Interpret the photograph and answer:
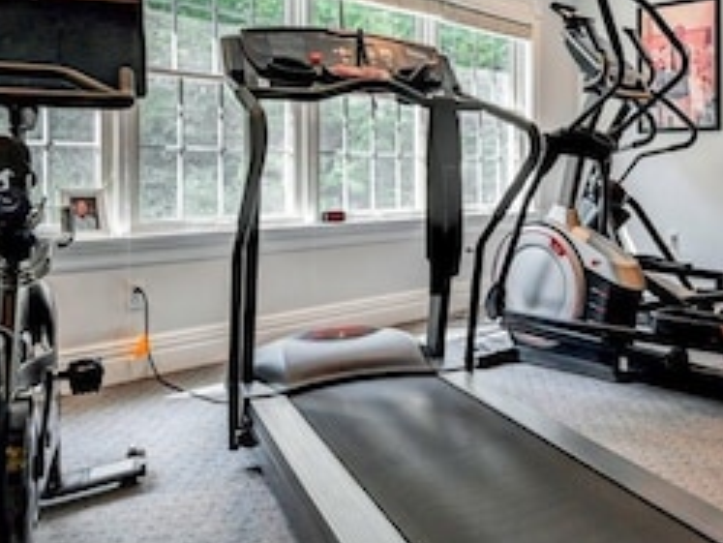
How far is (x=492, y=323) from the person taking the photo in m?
4.20

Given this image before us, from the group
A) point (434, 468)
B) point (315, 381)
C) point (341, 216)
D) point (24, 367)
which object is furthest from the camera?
point (341, 216)

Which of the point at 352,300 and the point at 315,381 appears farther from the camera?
the point at 352,300

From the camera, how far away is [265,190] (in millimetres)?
4027

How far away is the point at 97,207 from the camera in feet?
11.4

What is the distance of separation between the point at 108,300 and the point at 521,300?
186cm

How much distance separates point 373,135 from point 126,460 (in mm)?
2452

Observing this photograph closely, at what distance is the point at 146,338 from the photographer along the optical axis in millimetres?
3640

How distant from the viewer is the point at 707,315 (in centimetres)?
292

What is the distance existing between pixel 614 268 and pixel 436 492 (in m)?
1.73

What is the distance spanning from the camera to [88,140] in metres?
3.48

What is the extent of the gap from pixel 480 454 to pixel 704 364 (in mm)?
1397

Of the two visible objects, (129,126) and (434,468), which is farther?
(129,126)

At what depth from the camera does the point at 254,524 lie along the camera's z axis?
2.22m

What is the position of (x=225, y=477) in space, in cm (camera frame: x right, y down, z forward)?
(-37, 61, 253)

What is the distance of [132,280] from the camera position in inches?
142

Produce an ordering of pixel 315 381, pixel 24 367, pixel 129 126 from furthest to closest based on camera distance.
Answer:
1. pixel 129 126
2. pixel 315 381
3. pixel 24 367

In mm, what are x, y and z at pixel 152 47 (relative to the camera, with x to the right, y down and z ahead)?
(-924, -1068, 3589)

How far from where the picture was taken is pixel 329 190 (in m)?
4.26

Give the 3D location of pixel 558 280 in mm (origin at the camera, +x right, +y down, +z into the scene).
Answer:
(969, 44, 3408)

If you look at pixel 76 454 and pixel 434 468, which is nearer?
pixel 434 468

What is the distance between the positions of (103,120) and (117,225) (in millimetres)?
463

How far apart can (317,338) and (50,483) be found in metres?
0.92
